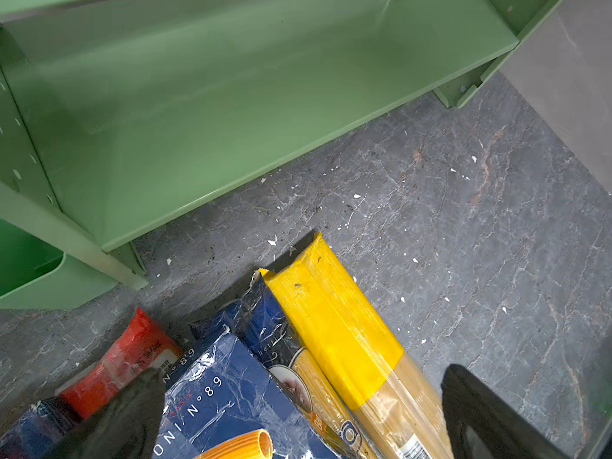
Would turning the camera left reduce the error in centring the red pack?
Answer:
Yes.
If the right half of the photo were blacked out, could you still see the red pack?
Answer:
Yes.
